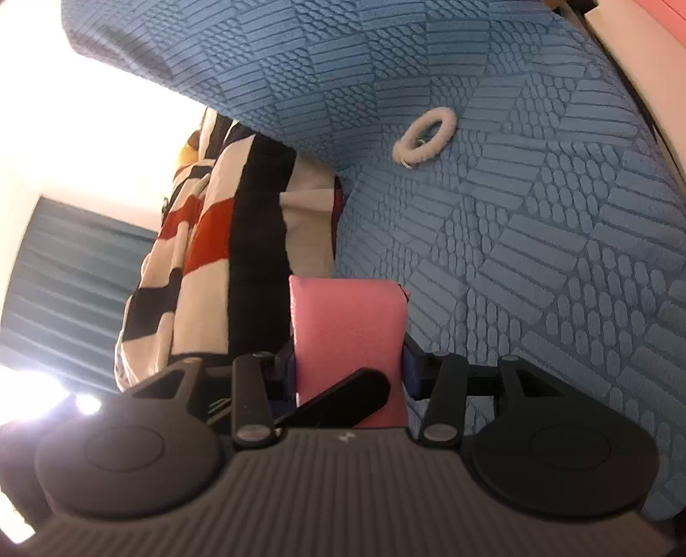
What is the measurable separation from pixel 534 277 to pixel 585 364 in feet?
0.19

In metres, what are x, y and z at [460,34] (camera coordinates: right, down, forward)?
(0.092, -0.203, 0.204)

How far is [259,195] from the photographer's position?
1.264ft

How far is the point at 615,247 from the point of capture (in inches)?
4.63

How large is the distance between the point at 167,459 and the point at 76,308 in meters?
2.32

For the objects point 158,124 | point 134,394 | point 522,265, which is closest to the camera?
point 134,394

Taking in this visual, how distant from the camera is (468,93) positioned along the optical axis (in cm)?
24.3

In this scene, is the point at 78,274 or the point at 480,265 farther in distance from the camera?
the point at 78,274

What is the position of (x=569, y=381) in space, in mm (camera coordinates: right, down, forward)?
(107, 53, 124)

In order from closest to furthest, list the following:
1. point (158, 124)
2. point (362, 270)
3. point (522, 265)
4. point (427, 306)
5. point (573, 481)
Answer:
point (573, 481)
point (522, 265)
point (427, 306)
point (362, 270)
point (158, 124)

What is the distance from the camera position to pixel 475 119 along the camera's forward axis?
0.749 ft

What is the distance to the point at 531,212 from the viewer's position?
17.0 centimetres

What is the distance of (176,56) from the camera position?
9.08 inches

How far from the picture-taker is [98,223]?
5.557 feet

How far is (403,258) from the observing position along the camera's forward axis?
0.886 feet

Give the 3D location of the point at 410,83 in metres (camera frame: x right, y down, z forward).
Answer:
(0.055, -0.176, 0.254)

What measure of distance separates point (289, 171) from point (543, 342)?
1.178 feet

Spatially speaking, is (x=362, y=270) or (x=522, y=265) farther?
(x=362, y=270)

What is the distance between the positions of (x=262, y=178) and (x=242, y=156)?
1.92 inches

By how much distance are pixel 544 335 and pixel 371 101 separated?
25.5cm

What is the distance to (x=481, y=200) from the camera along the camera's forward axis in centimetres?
20.9

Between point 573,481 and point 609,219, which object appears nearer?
point 573,481

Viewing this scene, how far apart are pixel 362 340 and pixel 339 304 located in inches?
0.62
